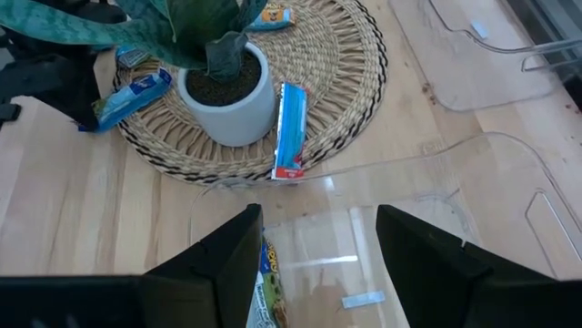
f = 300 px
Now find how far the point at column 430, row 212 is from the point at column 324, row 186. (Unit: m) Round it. 0.11
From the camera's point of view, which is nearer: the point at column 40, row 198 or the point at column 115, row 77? point at column 40, row 198
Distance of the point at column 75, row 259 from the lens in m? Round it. 0.31
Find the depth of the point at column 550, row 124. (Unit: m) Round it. 0.33
